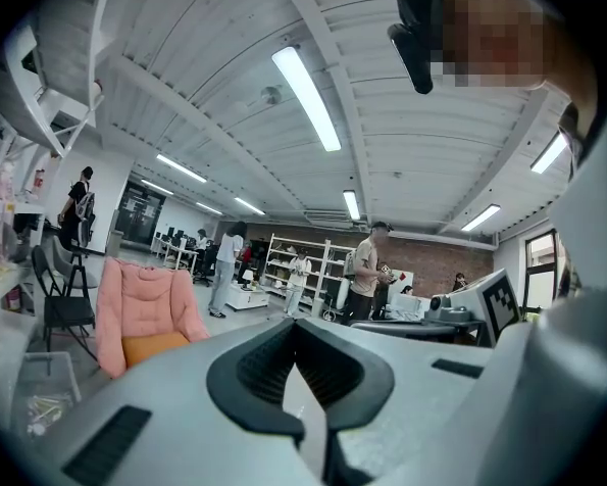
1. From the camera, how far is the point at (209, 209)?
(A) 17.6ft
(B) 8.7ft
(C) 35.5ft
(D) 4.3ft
(A) 17.6ft
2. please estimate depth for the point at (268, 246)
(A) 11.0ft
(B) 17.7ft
(B) 17.7ft
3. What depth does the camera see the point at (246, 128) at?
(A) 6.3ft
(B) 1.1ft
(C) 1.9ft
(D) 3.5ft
(A) 6.3ft
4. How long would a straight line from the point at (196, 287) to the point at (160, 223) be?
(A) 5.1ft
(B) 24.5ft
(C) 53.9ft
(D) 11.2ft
(D) 11.2ft
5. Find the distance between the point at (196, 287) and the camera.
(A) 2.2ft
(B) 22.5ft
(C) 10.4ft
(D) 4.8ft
(C) 10.4ft
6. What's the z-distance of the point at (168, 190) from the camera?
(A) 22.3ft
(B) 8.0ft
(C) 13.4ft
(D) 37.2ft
(C) 13.4ft
